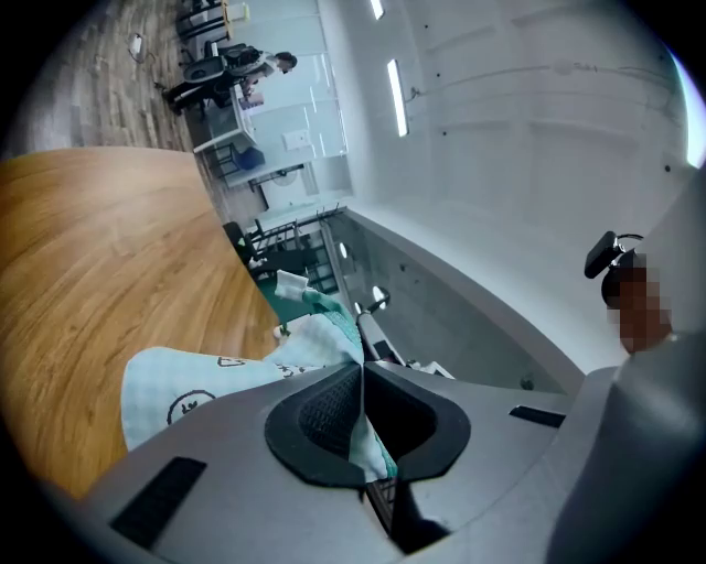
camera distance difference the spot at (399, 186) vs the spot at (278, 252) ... 6 ft.
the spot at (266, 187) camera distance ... 16 ft.
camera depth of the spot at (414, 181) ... 11 ft.
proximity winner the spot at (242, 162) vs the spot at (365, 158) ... The spot at (242, 162).
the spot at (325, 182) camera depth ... 17 ft.
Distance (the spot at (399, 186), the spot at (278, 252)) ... 11 ft.
